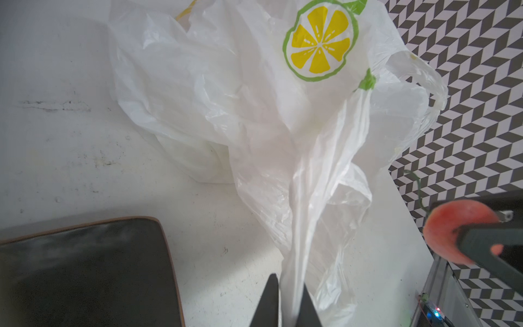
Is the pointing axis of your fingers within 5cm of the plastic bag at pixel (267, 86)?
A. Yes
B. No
B
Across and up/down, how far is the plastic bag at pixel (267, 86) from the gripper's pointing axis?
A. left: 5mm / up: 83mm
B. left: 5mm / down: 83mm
A
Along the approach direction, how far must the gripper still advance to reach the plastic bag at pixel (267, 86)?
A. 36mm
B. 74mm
B
